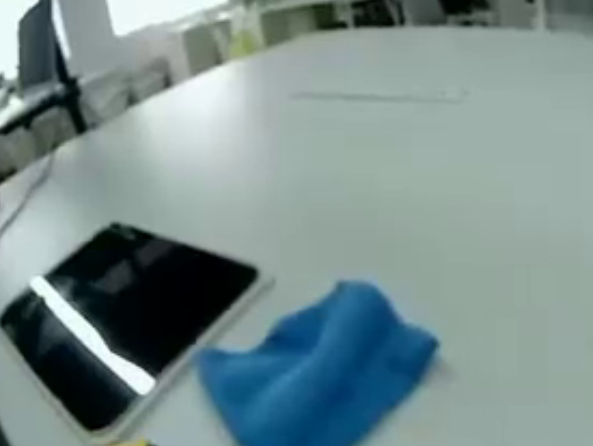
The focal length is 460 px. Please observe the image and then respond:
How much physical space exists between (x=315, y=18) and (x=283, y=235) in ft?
14.580

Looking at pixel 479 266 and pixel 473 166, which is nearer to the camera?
pixel 479 266

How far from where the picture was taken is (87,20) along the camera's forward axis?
14.152ft

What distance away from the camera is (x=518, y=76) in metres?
0.604

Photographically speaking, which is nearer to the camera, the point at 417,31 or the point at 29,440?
the point at 29,440

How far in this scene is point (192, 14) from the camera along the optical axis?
5.098 m

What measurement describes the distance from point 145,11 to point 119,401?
542.0 cm

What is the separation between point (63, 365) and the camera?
27.4 cm

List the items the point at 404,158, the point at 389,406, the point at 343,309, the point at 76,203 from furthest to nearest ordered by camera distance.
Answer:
the point at 76,203
the point at 404,158
the point at 343,309
the point at 389,406

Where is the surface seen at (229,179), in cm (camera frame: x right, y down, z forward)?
(-7.0, -4.5, 47.0)

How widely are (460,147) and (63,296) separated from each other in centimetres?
38.9

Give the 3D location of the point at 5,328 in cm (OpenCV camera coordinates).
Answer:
(-26.2, 8.4, 33.5)

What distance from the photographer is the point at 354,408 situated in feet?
0.632

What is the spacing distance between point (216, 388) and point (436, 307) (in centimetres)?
12.9

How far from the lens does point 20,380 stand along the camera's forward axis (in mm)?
278

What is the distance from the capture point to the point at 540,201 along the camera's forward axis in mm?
311

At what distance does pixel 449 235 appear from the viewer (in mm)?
300
